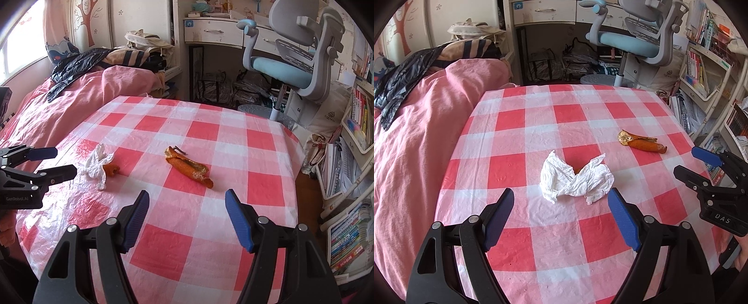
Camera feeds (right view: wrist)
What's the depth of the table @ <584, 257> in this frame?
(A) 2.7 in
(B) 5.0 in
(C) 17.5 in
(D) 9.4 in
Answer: B
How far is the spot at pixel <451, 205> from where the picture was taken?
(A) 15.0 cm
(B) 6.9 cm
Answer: A
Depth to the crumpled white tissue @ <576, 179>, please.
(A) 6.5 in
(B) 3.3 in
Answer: A
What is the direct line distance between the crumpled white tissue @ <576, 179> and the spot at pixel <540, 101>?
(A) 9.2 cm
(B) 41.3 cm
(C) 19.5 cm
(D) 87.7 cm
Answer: C
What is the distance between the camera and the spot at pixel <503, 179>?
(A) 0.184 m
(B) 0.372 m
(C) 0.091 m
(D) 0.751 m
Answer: A
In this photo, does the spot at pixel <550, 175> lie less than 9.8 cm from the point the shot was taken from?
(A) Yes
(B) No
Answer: B
